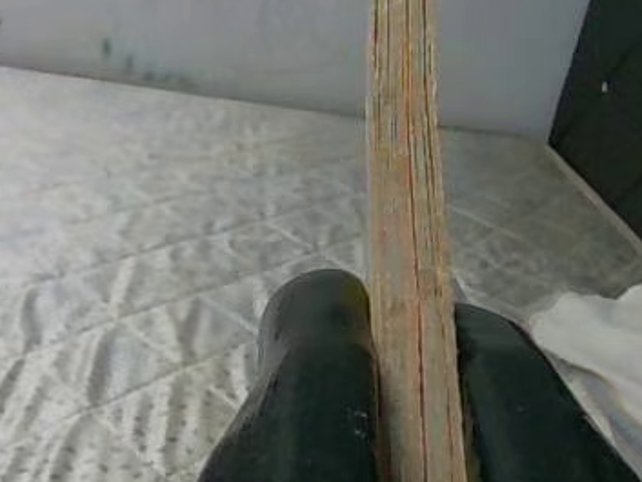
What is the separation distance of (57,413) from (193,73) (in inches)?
34.96

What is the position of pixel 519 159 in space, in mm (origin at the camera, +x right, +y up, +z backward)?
(355, 146, -1315)

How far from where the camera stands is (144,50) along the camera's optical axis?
4.410 feet

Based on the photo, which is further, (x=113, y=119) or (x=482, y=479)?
(x=113, y=119)

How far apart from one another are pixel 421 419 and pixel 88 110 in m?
1.214

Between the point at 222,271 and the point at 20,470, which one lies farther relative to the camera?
the point at 222,271

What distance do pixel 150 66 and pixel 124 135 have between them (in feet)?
0.894

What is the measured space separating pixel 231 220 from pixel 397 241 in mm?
866

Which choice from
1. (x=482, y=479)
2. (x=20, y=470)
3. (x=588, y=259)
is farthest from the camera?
(x=588, y=259)

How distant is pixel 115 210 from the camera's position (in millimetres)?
918

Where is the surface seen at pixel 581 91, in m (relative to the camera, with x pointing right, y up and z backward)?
(0.466, 0.267, -1.313)

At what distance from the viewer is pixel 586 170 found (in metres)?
1.267

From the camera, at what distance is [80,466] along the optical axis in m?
0.555

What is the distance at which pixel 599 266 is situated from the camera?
0.995 metres

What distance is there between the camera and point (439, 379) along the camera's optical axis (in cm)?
7.3

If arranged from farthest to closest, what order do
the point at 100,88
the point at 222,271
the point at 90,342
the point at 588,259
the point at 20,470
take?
the point at 100,88, the point at 588,259, the point at 222,271, the point at 90,342, the point at 20,470

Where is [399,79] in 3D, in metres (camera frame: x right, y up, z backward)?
(0.011, 0.023, -0.107)

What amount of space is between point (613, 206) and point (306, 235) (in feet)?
1.784

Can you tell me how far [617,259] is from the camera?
102.5 centimetres

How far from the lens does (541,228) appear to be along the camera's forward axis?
1079mm

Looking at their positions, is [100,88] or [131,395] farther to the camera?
[100,88]

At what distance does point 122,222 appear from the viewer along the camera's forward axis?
0.893m

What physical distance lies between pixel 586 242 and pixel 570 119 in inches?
14.71
